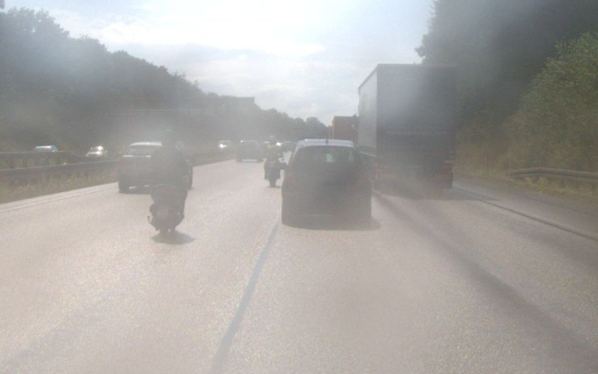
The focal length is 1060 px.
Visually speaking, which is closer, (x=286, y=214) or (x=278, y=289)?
(x=278, y=289)

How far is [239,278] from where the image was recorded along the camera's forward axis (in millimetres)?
11976

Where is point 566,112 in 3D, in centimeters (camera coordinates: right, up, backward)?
(1176, 311, -4633)

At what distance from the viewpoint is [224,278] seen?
12.0 metres

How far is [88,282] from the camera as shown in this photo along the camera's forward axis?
11.6 metres

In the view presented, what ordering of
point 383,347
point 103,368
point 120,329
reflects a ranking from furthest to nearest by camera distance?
point 120,329 > point 383,347 > point 103,368

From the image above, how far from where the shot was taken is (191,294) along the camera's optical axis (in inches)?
424

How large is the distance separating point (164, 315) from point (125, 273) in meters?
3.23

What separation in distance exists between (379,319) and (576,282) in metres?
3.59

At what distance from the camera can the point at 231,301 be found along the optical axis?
10.3m

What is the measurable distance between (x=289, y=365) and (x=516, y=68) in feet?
234

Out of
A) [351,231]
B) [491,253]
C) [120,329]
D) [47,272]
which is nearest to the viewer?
[120,329]

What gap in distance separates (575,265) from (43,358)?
26.7ft

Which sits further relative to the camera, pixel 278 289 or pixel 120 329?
pixel 278 289

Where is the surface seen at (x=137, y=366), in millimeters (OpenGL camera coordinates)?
(-1103, -1163, -7330)

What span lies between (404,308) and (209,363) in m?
3.12

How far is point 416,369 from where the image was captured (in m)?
7.39

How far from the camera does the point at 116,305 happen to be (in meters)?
10.2

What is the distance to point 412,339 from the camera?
833cm

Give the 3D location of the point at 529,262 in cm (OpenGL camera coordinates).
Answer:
(303, -94, -1398)

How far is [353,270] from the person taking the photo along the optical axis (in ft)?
42.6

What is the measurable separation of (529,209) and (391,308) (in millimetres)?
16318

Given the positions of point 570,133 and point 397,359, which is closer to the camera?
point 397,359
